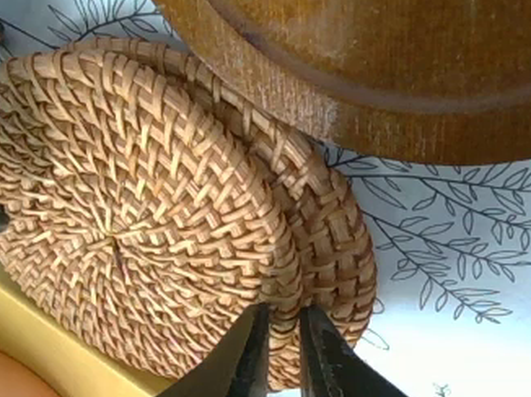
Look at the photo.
[request] sideways offset the woven coaster at [149, 230] vs gripper
In metres, please.
[reply] left 0.031 m
[request] How far does the hand have to reach forward to get level with the woven coaster at [149, 230] in metres?
[reply] around 0.013 m
